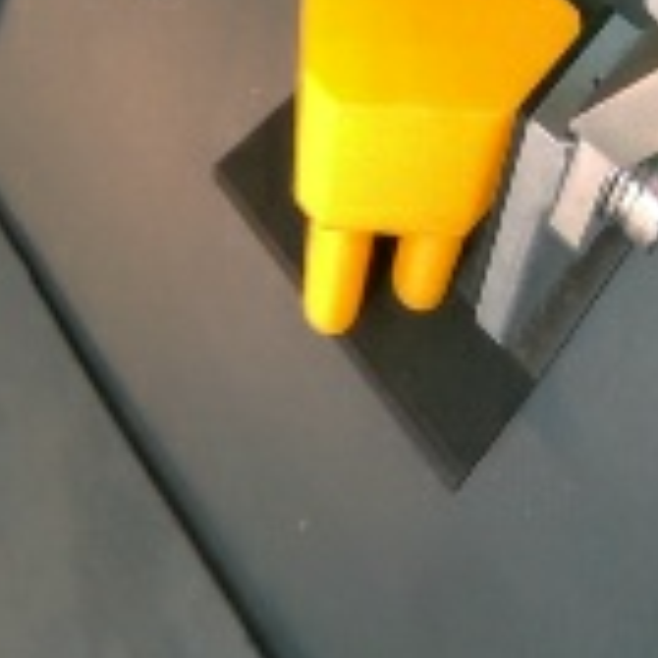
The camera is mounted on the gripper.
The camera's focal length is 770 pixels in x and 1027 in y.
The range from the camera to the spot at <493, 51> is 17.2 cm.
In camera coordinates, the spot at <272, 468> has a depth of 32.6 cm.
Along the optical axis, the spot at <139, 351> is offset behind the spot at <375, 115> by 18.9 cm.
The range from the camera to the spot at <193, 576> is 33.6 cm.
